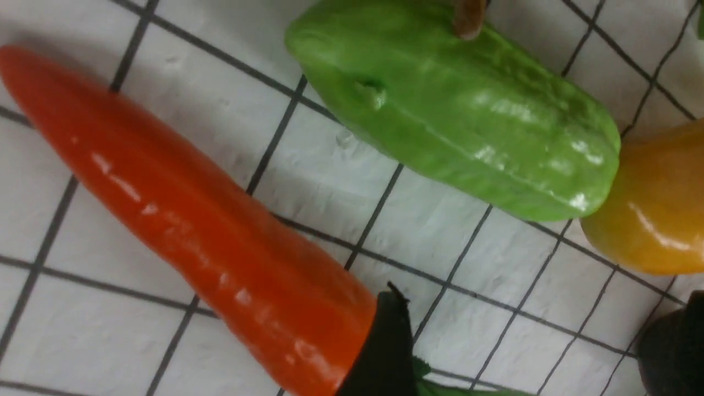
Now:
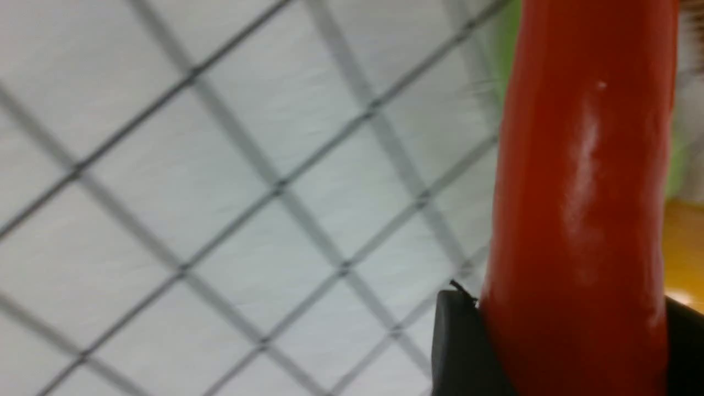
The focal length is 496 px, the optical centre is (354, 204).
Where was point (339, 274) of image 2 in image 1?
hidden
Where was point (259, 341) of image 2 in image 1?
out of view
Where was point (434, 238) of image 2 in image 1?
hidden
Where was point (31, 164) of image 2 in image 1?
out of view
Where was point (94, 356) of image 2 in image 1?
out of view
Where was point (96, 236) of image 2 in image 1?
out of view
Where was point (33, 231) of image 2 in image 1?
out of view
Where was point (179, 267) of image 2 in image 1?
out of view
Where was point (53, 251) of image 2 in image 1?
out of view
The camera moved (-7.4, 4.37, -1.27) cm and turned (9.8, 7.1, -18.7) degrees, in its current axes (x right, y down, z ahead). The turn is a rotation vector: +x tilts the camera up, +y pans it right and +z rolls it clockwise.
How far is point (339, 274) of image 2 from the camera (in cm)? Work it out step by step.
Match in image 1: hidden, so can't triangulate
Depth ≈ 18.3 cm
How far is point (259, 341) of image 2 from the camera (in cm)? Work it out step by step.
Match in image 1: out of view, so can't triangulate
Depth ≈ 18.1 cm
